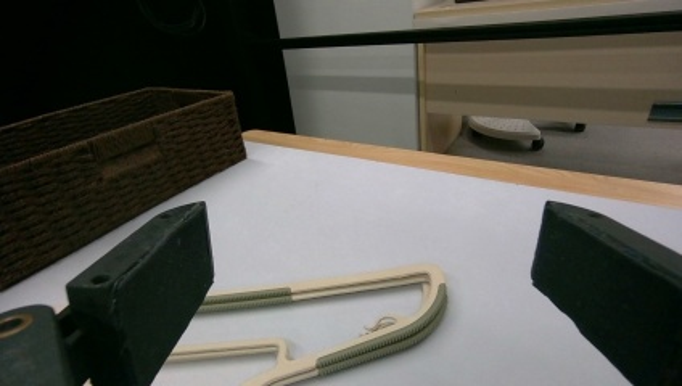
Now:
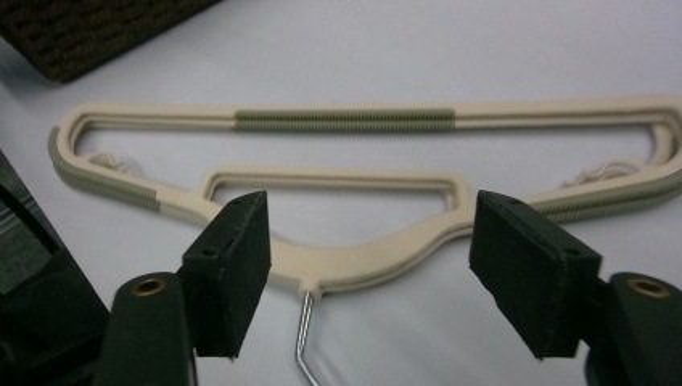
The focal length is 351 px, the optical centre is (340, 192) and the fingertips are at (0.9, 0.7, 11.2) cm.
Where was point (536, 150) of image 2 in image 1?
[345, 311]
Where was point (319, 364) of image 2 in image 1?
out of view
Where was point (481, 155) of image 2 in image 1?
[307, 320]
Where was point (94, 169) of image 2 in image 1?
out of view
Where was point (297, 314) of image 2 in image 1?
out of view
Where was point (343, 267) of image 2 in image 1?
out of view
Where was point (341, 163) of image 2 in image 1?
[206, 338]
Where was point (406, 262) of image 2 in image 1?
out of view
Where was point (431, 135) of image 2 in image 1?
[277, 308]
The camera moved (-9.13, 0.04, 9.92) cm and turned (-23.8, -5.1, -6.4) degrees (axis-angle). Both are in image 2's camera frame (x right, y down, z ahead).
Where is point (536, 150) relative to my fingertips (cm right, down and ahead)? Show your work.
In image 1: (345, 311)
Lens distortion: small
Corrected for the turn = (345, 311) rotated by (23.8, 5.1, 6.4) degrees = (371, 163)
Shift in x = 371 - 536 = -165 px
Pixels from centre = 371 - 340 = 31 px
Depth = (focal length * move right - pixels from centre * move ahead) / shift = (351 * (-9.13) - 31 * 9.92) / (-165) = (-3204.63 - 307.52) / (-165) = -3512.15 / (-165) = 21.3 cm
Right of the camera = (x - centre x) * depth / focal length = (536 - 340) * 21.3 / 351 = 11.9 cm
Down from the camera = (y - centre y) * depth / focal length = (150 - 192) * 21.3 / 351 = -2.5 cm
Offset = (right, down, depth) - fingertips = (11.9, -2.5, 21.3) - (0.9, 0.7, 11.2) = (11.0, -3.2, 10.1) cm
Between the fingers? no
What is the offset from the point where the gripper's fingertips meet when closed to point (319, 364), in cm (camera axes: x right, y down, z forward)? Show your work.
In image 1: out of view, so can't triangulate
Depth: about 15.3 cm
Right of the camera = (x - centre x) * depth / focal length = (319 - 340) * 15.3 / 351 = -0.9 cm
Down from the camera = (y - centre y) * depth / focal length = (364 - 192) * 15.3 / 351 = 7.5 cm
Offset = (right, down, depth) - fingertips = (-0.9, 7.5, 15.3) - (0.9, 0.7, 11.2) = (-1.8, 6.8, 4.1) cm
Between the fingers? no
